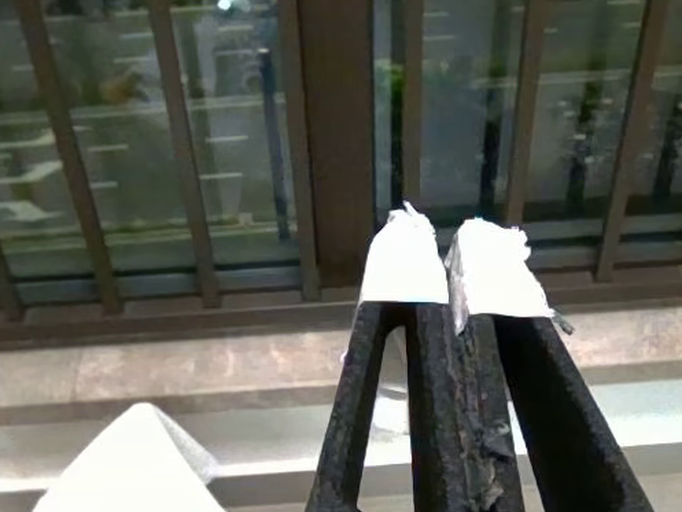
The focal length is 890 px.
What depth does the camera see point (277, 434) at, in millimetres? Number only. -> 1205
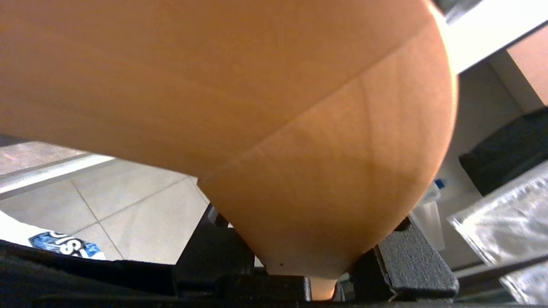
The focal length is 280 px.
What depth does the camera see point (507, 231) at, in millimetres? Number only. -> 693
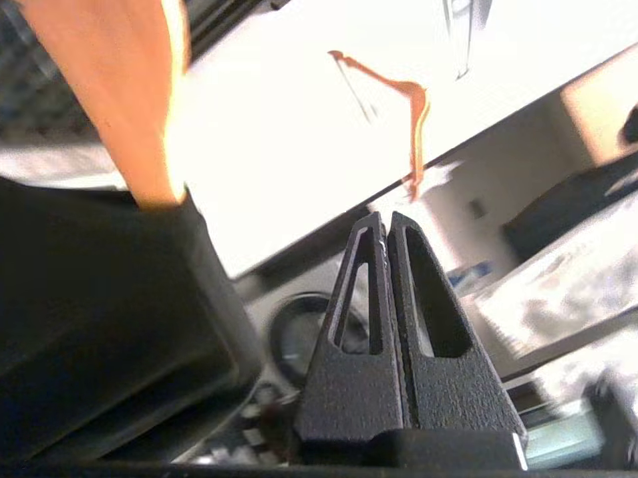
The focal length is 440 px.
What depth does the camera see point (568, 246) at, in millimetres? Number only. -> 788
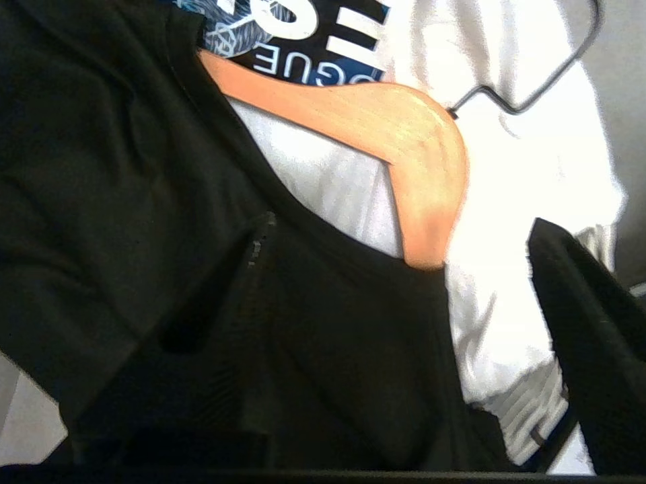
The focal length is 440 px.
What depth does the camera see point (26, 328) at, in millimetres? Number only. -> 311
